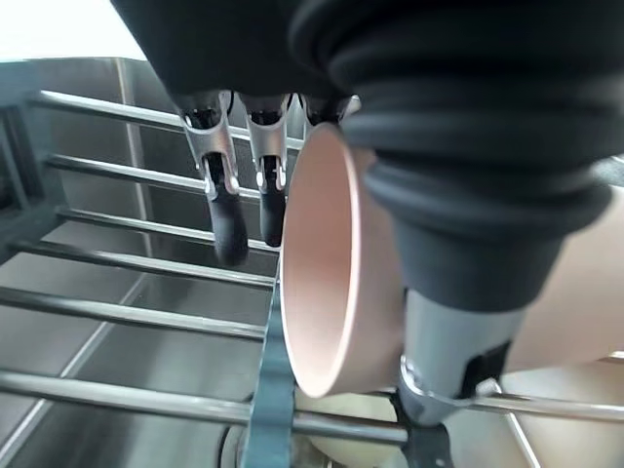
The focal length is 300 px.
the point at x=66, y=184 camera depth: 0.150 m
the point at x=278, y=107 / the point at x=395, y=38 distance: 0.096 m
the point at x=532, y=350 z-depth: 0.095 m
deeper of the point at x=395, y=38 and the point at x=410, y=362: the point at x=410, y=362
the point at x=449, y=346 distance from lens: 0.061 m
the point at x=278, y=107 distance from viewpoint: 0.130 m
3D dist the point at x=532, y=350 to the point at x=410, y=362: 0.051 m
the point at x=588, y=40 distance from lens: 0.037 m
